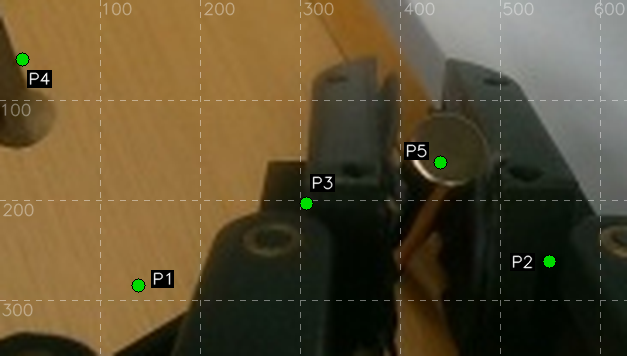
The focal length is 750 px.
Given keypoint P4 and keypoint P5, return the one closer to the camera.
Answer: That's keypoint P5.
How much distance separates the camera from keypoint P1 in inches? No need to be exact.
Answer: It's 4 inches away.
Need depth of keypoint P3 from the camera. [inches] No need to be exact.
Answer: It's about 3 inches away.
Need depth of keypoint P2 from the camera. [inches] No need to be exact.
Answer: Looks like 3 inches.
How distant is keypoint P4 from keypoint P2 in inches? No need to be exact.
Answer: I get 3 inches.
